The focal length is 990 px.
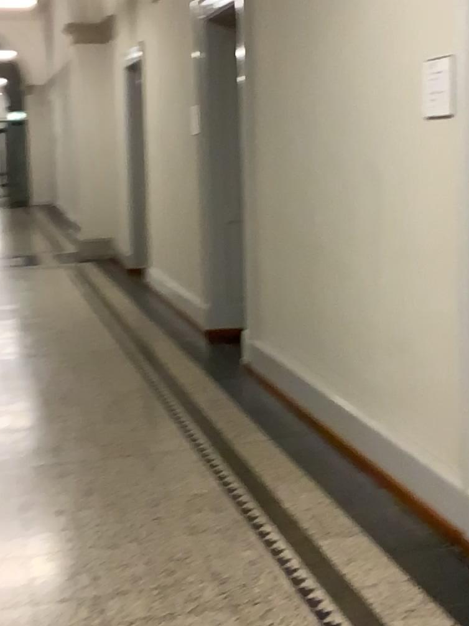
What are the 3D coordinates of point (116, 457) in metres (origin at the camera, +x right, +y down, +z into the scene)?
(-0.55, 0.67, 4.74)

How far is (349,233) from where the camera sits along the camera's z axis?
14.0 feet

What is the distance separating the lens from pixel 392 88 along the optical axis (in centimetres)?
389

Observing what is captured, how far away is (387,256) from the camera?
4.07m

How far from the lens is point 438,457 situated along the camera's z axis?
3823 millimetres

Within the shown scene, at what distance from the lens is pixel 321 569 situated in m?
3.46

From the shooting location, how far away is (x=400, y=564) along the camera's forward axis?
3.55 meters

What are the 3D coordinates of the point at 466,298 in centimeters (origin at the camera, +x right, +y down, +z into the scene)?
(78, -5, 337)

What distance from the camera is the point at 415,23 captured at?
358cm

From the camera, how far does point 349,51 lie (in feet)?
13.5

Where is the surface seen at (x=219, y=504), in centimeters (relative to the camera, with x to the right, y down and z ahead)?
(-6, 77, 415)

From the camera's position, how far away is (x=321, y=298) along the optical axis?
455cm
